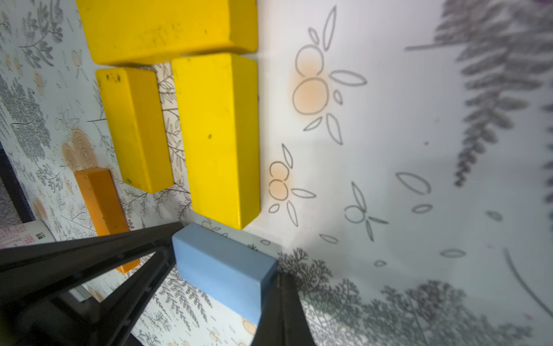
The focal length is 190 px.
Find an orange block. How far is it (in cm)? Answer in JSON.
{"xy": [95, 182], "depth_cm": 15.0}
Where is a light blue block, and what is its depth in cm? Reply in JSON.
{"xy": [227, 269], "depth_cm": 8.9}
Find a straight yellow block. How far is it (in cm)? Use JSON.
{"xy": [139, 31], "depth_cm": 7.7}
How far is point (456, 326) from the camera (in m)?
0.07
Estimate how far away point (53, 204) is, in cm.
27.9
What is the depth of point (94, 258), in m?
0.09
